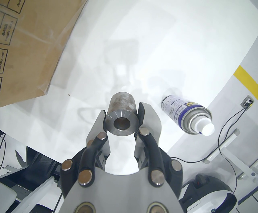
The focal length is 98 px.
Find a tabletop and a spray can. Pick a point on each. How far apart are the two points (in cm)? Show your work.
Tabletop: pixel (141, 50), depth ≈ 19.1 cm
Spray can: pixel (185, 116), depth ≈ 13.9 cm
Difference across the image ≈ 13.9 cm
Depth difference = 19.1 - 13.9 = 5.2 cm
Total distance = sqrt(difference across the image^2 + depth difference^2) = sqrt(13.9^2 + 5.2^2) = 14.8 cm
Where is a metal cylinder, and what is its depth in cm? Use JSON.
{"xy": [122, 113], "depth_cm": 10.0}
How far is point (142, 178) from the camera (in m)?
0.06
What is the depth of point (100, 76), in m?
0.21
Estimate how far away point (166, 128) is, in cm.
24.2
